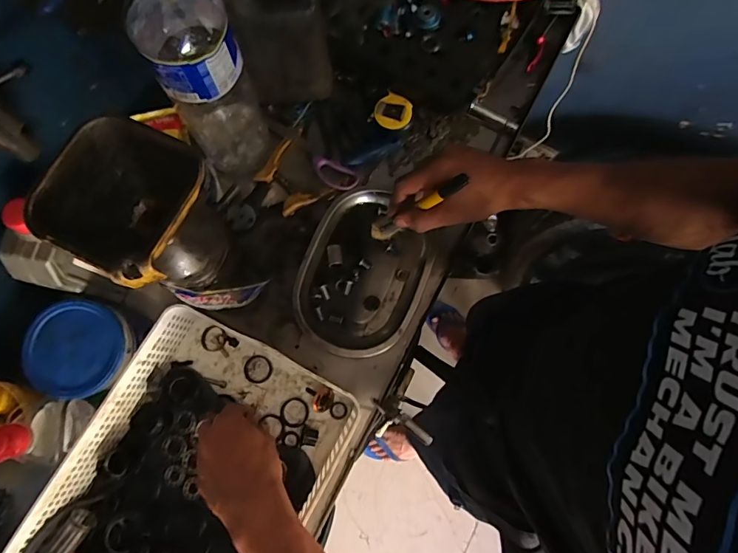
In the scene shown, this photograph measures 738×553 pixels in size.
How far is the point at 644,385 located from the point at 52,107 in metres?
0.552

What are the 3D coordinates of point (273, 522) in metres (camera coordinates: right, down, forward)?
(-0.083, 0.213, 0.388)

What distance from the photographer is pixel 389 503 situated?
51.58 inches

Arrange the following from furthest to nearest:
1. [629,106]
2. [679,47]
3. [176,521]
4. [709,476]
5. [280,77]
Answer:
[629,106] > [679,47] > [280,77] > [176,521] > [709,476]

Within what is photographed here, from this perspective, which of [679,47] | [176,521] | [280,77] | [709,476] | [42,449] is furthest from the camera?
[679,47]

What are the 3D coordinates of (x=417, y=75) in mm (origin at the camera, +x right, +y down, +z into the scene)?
(65, -272, 597)

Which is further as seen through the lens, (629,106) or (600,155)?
(600,155)

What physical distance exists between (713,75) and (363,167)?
69.0cm

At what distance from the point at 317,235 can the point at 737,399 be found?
45.7 cm

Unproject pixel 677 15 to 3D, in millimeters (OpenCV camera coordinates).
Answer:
(511, -434, 737)

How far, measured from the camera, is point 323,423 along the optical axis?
1.780 ft

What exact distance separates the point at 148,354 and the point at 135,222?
23.4cm

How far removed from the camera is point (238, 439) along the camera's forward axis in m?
0.431

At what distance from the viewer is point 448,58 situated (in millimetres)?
597

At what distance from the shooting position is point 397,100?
2.011 ft

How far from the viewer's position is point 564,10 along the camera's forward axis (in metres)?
0.649

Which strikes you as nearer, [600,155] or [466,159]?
[466,159]

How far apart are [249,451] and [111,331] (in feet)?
0.640

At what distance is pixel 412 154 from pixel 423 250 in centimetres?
14.1

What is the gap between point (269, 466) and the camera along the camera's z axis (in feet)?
1.398

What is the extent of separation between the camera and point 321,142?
2.051 feet

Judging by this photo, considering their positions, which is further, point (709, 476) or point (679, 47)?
point (679, 47)

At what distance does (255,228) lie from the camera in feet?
1.947
